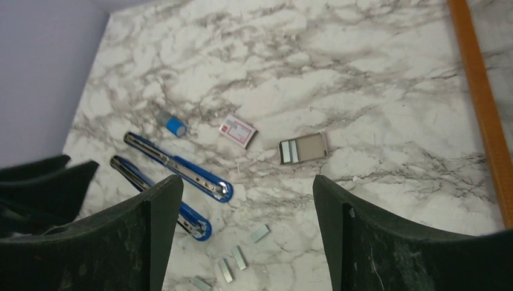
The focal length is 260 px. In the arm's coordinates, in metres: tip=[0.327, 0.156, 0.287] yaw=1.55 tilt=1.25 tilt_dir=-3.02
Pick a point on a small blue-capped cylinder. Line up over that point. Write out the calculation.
Small blue-capped cylinder: at (166, 119)
Spot straight below the gripper: (329, 217)
Offset right in the image ≈ -0.294 m
Offset up in the image ≈ 0.199 m
Image right, in the arm's axes = (cos(yaw), sin(yaw)) = (cos(1.55), sin(1.55)) = (0.021, 1.000)
Image up, in the arm's axes = (-sin(yaw), cos(yaw)) = (-1.000, 0.021)
Move = offset right × image right + offset up × image up = -0.294 × (0.021, 1.000) + 0.199 × (-1.000, 0.021) = (-0.205, -0.290) m
Target = tip + move = (0.327, 0.156) + (-0.205, -0.290) = (0.122, -0.134) m
Length of the move = √((-0.205)² + (-0.290)²) = 0.355 m
Lined up before the move (within 0.02 m)? 0.355 ≥ 0.02, so no
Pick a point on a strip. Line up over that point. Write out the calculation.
Strip: at (485, 107)
Spot straight below the gripper: (329, 217)
Offset right in the image ≈ 0.207 m
Offset up in the image ≈ 0.120 m
Image right, in the arm's axes = (cos(yaw), sin(yaw)) = (cos(1.55), sin(1.55)) = (0.021, 1.000)
Image up, in the arm's axes = (-sin(yaw), cos(yaw)) = (-1.000, 0.021)
Move = offset right × image right + offset up × image up = 0.207 × (0.021, 1.000) + 0.120 × (-1.000, 0.021) = (-0.116, 0.210) m
Target = tip + move = (0.327, 0.156) + (-0.116, 0.210) = (0.211, 0.366) m
Length of the move = √((-0.116)² + 0.210²) = 0.240 m
Lined up before the move (within 0.02 m)? 0.240 ≥ 0.02, so no
